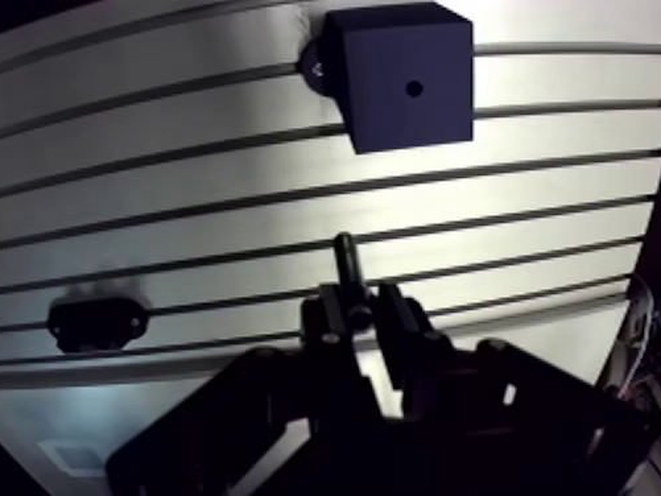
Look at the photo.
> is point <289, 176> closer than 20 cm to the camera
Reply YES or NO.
NO.
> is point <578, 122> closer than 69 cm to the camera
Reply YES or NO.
YES.
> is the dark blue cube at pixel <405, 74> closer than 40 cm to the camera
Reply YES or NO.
YES.
